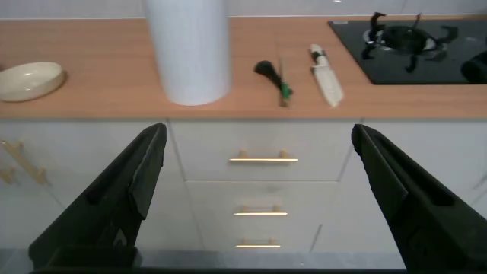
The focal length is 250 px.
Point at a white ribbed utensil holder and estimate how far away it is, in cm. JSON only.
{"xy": [187, 49], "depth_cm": 38.4}
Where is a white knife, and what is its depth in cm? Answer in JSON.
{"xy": [326, 74], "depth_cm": 51.8}
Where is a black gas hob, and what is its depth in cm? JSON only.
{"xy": [415, 46], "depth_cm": 62.4}
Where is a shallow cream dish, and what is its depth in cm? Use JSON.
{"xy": [27, 80], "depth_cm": 53.7}
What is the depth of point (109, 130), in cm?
49.5
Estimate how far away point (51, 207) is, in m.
0.760
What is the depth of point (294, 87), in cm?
50.3
